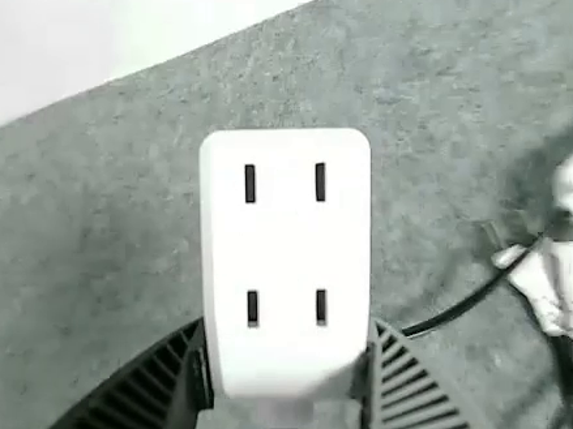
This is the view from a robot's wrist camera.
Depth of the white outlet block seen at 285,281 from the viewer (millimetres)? Somewhere near 111 millimetres.
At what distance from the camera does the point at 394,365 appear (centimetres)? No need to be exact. Roughly 11 centimetres from the viewpoint.
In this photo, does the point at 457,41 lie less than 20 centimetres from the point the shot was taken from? No
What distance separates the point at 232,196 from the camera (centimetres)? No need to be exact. The camera is 11 centimetres from the point at 232,196.
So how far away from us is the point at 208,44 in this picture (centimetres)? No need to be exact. 35 centimetres.
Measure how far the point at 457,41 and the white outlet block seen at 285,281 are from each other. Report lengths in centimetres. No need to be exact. The distance is about 23 centimetres.
